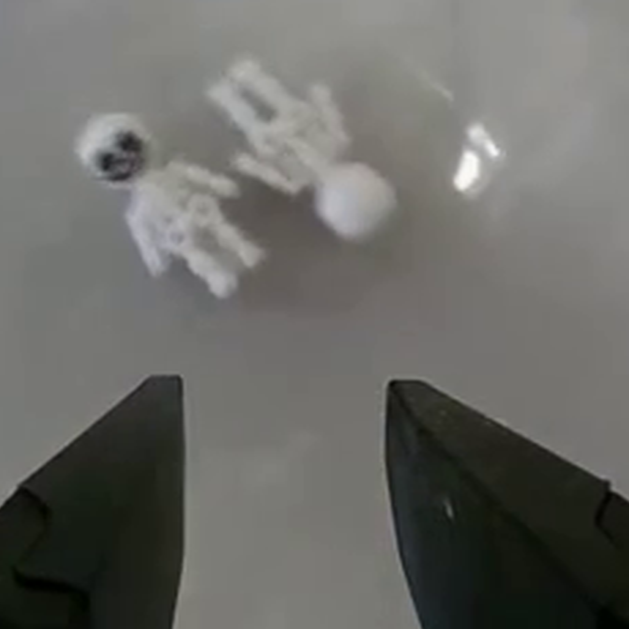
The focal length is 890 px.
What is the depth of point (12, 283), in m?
0.15
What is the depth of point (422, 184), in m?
0.15
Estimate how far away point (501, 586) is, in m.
0.07
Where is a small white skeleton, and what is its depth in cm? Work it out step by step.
Location: (179, 222)
Edge pixels: (124, 116), (231, 291)
Apparent span = sqrt((231 - 124)^2 + (291 - 116)^2) = 205 px
True span: about 3.4 cm
Distance = focal length * true span / apparent span = 890 * 3.4 / 205 = 14.8 cm
